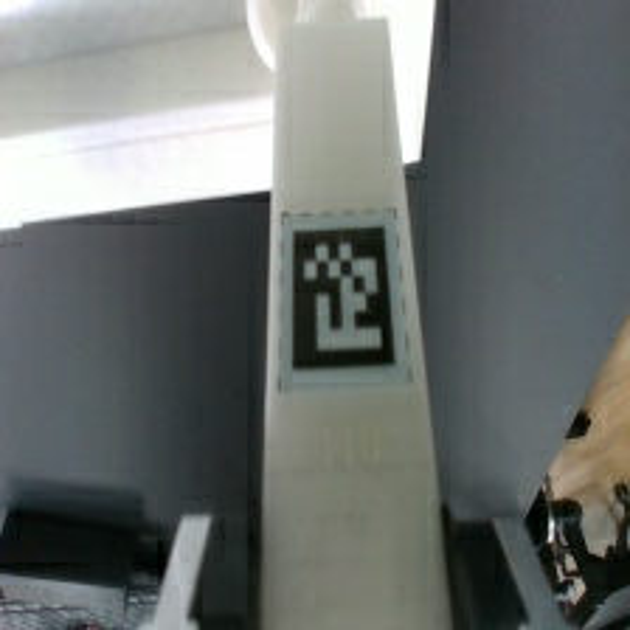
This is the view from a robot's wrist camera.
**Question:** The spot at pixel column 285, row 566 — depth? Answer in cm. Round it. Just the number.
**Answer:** 7

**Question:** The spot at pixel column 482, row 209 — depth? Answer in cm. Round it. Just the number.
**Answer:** 24

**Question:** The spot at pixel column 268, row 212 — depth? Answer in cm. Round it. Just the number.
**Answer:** 24

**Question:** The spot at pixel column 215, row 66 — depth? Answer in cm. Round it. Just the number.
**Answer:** 17

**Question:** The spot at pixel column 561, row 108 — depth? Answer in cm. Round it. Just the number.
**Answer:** 21

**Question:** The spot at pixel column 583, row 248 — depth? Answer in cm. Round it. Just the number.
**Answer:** 26

